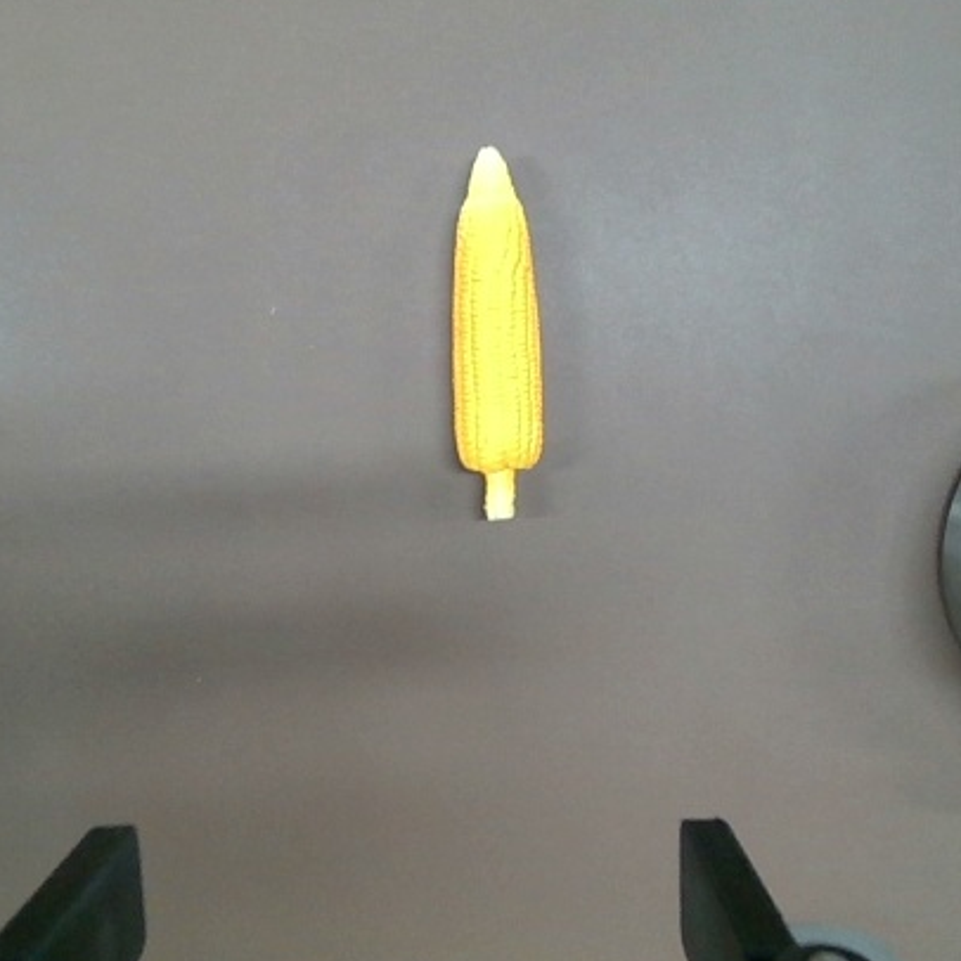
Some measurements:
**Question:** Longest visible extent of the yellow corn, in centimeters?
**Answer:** 20.6 centimeters

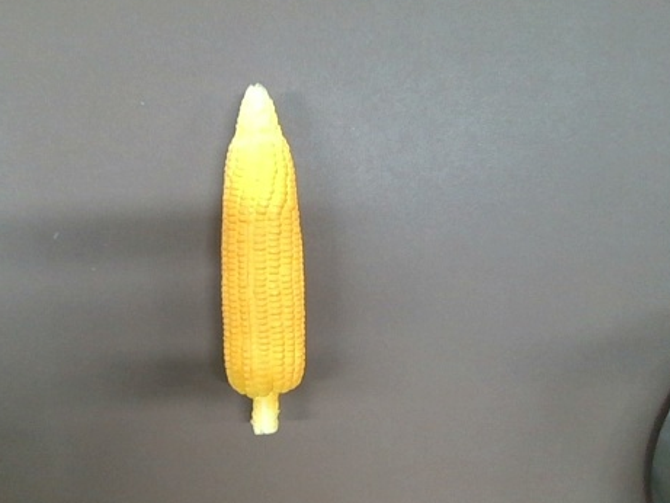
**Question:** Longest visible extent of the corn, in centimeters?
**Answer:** 20.8 centimeters

